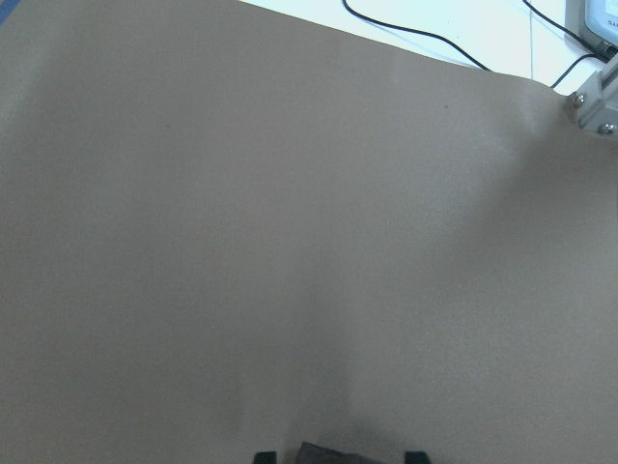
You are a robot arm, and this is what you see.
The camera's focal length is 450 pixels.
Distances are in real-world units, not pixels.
The segment joining the spot at pixel x=465, y=275 and the spot at pixel x=443, y=271 has a length of 1.2 cm.
Comparing the spot at pixel x=283, y=342 and the spot at pixel x=523, y=212, the more distant object is the spot at pixel x=523, y=212.
Measured point to point, the spot at pixel x=379, y=333 and the spot at pixel x=348, y=286 are 2.7 cm apart.
The spot at pixel x=348, y=286 sits 22.9 cm from the camera.
From the spot at pixel x=283, y=342 to the spot at pixel x=349, y=171 it is 10.6 cm.
Looking through the camera, the spot at pixel x=349, y=171 is about 26.0 cm away.
